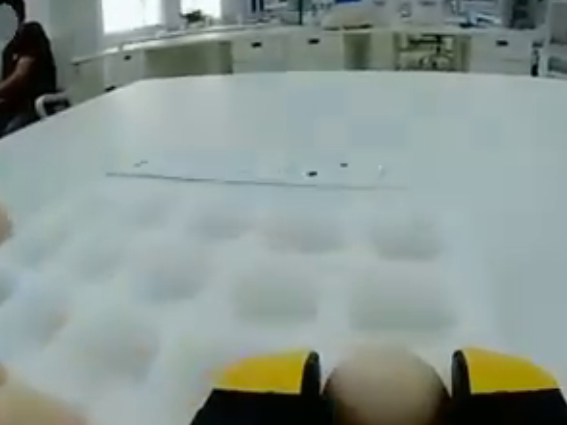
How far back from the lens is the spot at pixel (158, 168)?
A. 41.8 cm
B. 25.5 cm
A
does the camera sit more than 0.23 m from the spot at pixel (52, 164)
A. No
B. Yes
B
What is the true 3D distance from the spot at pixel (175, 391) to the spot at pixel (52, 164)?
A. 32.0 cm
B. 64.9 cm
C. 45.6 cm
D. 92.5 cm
C
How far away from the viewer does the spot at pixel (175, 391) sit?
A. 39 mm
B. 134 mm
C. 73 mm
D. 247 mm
B
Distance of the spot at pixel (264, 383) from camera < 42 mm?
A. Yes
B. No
B
